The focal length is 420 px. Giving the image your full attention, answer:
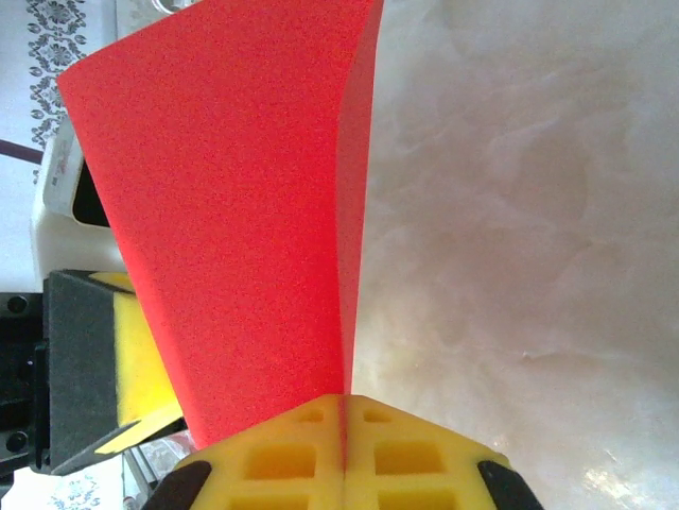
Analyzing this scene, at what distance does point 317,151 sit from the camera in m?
0.099

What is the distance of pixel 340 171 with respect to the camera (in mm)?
102

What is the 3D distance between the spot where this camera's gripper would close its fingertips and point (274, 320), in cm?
2.8

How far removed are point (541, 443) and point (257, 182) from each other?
0.107 meters

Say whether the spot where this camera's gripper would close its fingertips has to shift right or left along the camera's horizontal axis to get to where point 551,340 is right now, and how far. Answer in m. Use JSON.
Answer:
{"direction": "right", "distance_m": 0.059}

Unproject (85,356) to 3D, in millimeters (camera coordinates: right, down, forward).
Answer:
(-72, 27, 116)

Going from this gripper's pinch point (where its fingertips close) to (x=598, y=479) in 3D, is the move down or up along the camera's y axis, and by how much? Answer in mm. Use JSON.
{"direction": "down", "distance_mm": 22}

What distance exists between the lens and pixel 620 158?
10.1cm

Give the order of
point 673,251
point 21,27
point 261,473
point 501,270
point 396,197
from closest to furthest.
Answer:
point 261,473 < point 673,251 < point 501,270 < point 396,197 < point 21,27

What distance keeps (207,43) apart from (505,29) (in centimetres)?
8.7

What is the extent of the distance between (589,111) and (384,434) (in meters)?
0.095

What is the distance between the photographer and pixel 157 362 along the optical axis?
11.0 cm

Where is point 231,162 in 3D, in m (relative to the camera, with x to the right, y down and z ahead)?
(-0.026, -0.023, 0.099)

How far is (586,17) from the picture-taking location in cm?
10.6

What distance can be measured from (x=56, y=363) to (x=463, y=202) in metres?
0.135

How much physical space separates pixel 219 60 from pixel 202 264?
4.8 cm

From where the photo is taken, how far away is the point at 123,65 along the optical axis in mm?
99

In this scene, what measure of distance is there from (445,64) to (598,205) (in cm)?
7.1

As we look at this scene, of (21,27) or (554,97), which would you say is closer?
(554,97)

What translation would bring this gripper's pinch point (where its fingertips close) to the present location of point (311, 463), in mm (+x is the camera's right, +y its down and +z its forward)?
(-5, -1, -23)

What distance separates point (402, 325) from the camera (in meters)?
0.162

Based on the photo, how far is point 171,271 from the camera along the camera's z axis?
0.103m

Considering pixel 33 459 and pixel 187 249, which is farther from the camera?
pixel 33 459

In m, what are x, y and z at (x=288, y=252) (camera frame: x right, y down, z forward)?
(-0.012, -0.002, 0.100)

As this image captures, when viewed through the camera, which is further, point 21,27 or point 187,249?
point 21,27

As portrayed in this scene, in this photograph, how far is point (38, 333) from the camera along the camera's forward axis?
14.9 centimetres

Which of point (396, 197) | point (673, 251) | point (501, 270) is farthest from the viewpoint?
point (396, 197)
